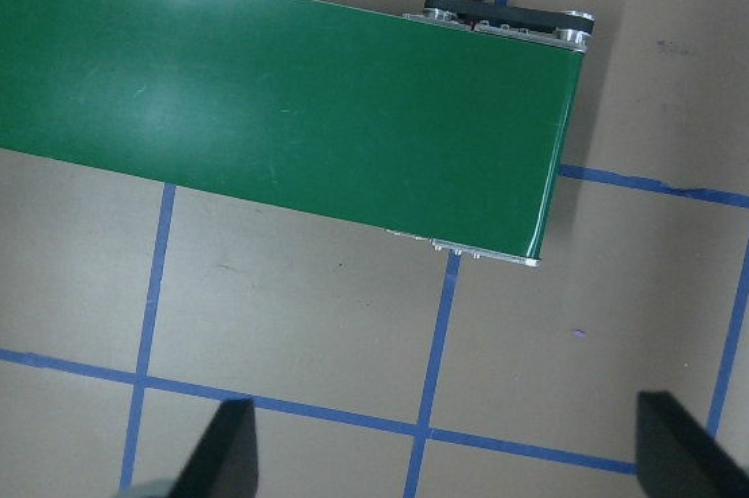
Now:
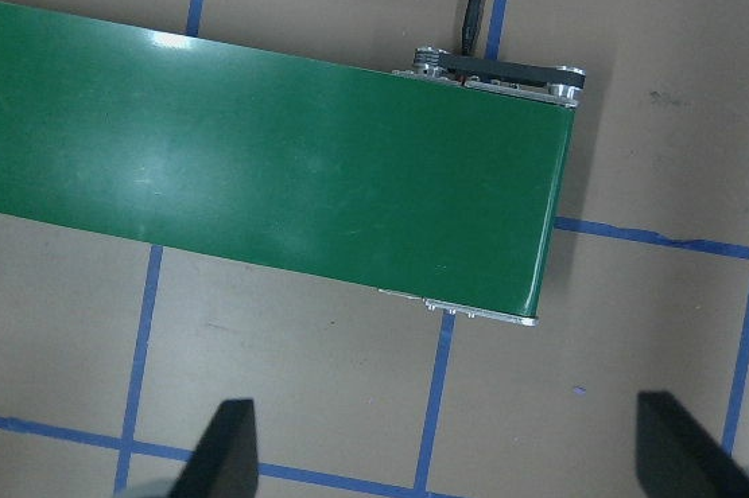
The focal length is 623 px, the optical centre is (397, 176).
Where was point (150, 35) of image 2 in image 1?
out of view
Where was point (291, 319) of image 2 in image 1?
[300, 261]
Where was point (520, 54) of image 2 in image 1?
[530, 0]
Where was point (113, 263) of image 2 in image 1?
[126, 204]
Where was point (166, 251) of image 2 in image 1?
[178, 191]
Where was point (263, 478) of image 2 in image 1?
[272, 413]
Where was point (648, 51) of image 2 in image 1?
[657, 0]
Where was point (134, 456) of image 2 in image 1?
[147, 391]
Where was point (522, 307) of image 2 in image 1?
[525, 249]
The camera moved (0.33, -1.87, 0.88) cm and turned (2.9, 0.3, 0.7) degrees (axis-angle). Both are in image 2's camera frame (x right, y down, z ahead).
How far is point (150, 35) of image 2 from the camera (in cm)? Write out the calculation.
In image 1: out of view, so can't triangulate
Estimated depth ≈ 43.8 cm
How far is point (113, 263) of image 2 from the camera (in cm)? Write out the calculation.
In image 1: (126, 204)
Lens distortion: small
With the camera's turn undone = (126, 204) rotated by (-2.9, -0.3, -0.7) degrees = (122, 239)
Parallax in y = 239 − 263 = -24 px
Pixels from centre = 239 − 176 = 63 px
Depth = (focal length × move down − pixels from centre × move ahead) / parallax = (623 × (-1.87) − 63 × 0.88) / (-24) = (-1165.01 − 55.44) / (-24) = -1220.45 / (-24) = 50.9 cm
